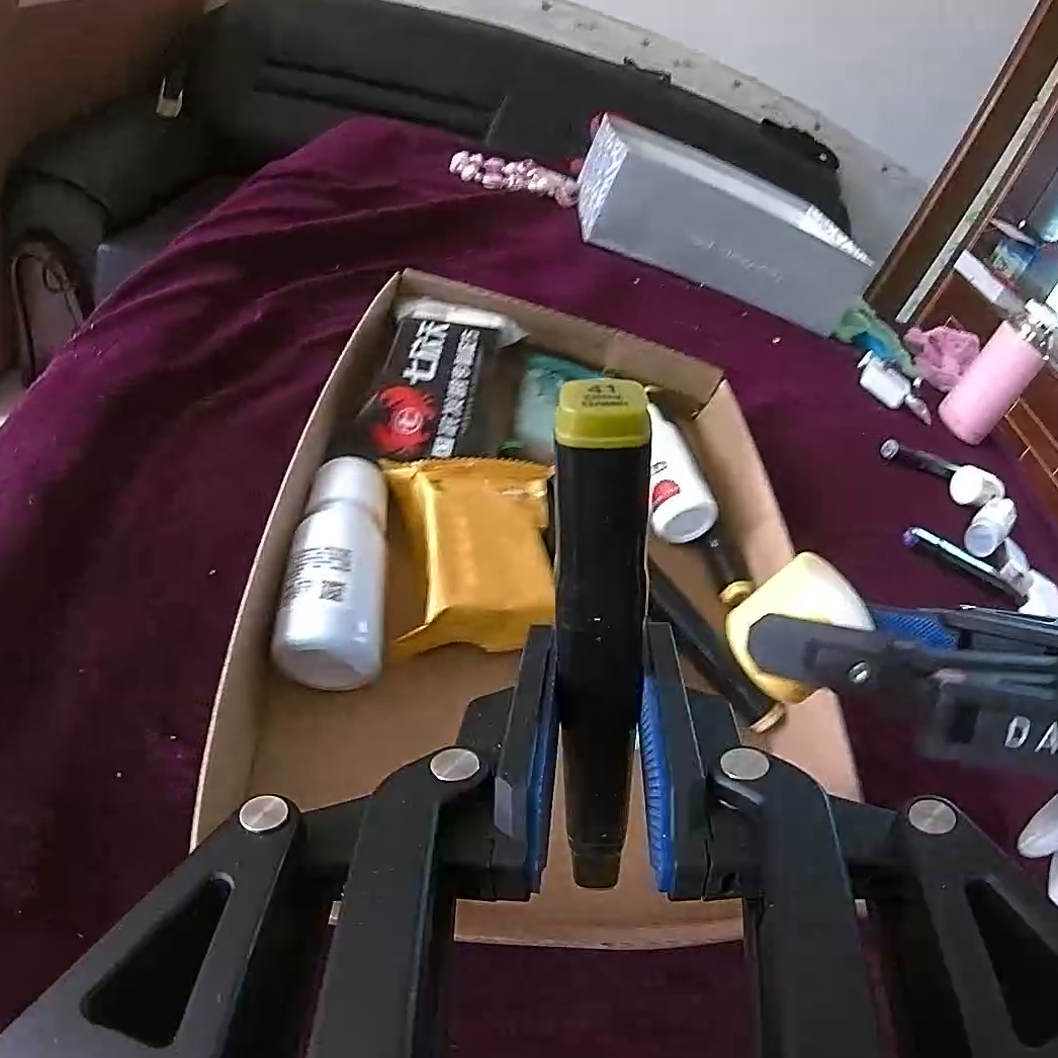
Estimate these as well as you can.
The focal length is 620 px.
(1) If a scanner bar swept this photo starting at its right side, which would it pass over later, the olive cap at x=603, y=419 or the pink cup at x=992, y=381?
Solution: the olive cap
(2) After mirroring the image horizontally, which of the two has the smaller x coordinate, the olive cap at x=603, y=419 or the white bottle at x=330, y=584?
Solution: the olive cap
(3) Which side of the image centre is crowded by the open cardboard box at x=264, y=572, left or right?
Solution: left
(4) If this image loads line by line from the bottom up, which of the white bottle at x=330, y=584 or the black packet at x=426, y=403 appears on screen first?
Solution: the white bottle
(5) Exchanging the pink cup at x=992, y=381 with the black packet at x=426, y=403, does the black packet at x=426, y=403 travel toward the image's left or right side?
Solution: right
